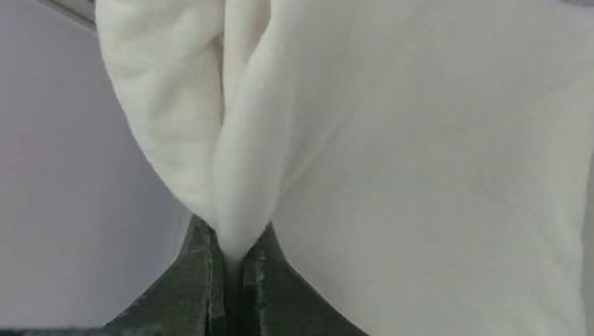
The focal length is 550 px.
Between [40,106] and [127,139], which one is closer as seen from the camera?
[40,106]

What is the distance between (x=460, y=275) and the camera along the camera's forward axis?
20.1 centimetres

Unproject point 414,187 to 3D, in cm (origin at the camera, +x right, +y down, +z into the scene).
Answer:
(3.8, 0.6, 18.9)

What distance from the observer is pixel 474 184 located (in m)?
0.201

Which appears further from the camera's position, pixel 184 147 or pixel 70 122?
pixel 70 122

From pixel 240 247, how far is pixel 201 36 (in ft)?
0.153

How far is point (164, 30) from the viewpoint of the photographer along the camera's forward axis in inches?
4.59

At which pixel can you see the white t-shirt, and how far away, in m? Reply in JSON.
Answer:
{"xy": [380, 102], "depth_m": 0.172}

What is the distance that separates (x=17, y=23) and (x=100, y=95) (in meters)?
0.097

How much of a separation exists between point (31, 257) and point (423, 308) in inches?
14.78

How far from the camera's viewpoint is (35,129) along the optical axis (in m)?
0.449

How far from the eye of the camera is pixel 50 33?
17.86 inches

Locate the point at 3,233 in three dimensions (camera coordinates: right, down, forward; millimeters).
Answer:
(-242, 54, 431)

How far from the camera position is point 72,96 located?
0.474m

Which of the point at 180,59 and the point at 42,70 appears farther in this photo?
the point at 42,70

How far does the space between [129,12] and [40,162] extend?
1.273 ft

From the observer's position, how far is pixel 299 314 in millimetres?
82

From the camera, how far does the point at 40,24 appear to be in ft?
1.463
